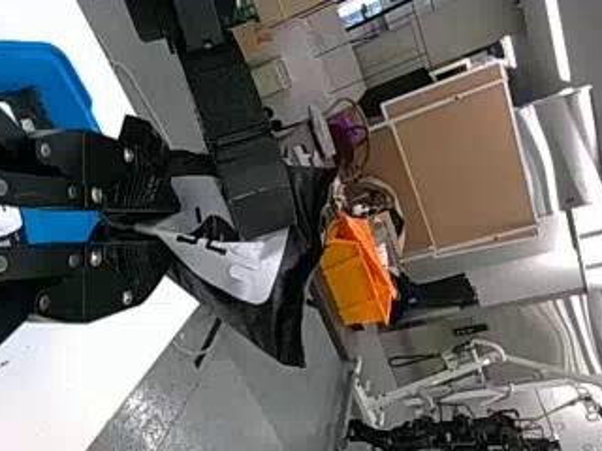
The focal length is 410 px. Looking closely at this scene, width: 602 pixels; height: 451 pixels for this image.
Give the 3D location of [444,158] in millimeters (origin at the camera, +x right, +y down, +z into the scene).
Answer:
(1122, -521, 3167)

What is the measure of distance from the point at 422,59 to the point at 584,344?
4045 millimetres

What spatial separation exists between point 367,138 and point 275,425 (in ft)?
6.916

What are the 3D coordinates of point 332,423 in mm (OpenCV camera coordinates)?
(217, 1388, 2843)

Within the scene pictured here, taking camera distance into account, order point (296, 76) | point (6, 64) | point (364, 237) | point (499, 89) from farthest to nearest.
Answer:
point (296, 76), point (499, 89), point (364, 237), point (6, 64)

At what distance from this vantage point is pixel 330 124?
3.031 metres

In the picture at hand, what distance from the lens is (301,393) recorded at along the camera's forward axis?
2.584 metres

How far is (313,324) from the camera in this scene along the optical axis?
3023 mm

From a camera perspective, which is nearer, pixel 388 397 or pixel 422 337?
pixel 388 397

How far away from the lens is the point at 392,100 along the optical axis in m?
3.109

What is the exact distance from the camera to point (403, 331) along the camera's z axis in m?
4.933

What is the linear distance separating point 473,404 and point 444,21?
465.9cm

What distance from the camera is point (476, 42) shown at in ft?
17.216

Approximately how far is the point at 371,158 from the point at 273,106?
0.899 m

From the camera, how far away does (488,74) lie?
2.894 meters

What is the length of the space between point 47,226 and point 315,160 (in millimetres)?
1201

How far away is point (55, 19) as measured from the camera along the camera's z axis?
585 mm

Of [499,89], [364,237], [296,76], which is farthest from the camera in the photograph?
[296,76]

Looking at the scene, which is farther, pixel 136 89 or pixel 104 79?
pixel 136 89

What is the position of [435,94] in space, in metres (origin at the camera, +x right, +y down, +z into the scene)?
(1.003, -0.976, 3.024)

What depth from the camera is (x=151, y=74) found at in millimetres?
2112

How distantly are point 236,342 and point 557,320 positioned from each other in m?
4.250

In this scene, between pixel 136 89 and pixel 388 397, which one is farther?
pixel 388 397
